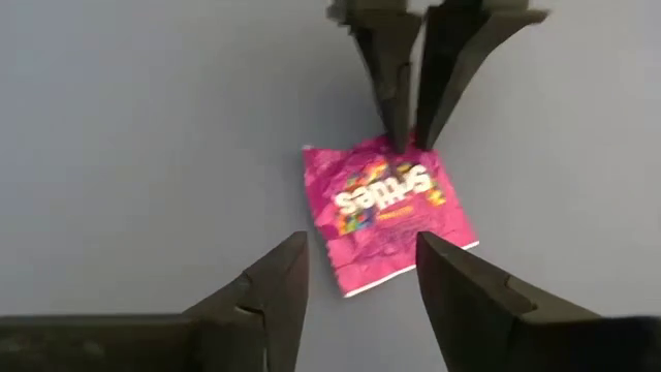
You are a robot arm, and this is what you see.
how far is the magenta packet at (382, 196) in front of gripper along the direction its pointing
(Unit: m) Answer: 0.059m
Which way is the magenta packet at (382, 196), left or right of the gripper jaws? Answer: right
